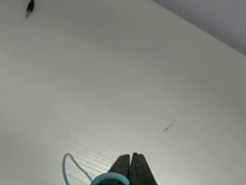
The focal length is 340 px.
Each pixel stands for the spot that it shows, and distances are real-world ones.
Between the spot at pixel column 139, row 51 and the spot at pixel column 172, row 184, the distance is 20.6 centimetres.
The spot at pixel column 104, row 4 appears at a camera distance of 53.4 centimetres.
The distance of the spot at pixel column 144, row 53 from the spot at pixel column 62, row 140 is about 18.3 centimetres.
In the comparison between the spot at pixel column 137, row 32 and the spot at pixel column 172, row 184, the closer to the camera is the spot at pixel column 172, row 184.
